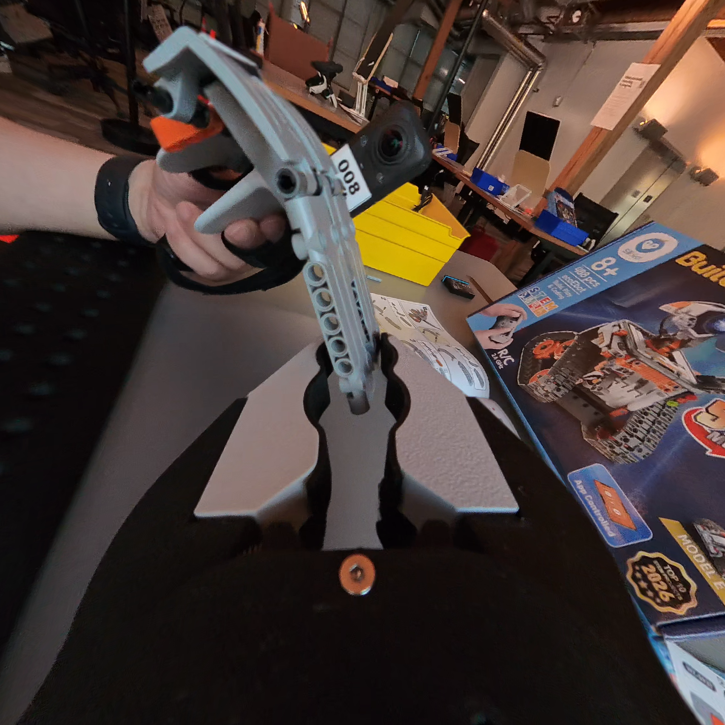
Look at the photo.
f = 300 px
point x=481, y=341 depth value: 14.5 inches
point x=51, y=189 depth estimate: 8.6 inches
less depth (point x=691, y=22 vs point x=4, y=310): point x=4, y=310
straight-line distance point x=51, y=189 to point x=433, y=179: 141.5 inches
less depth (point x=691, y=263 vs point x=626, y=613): point x=626, y=613
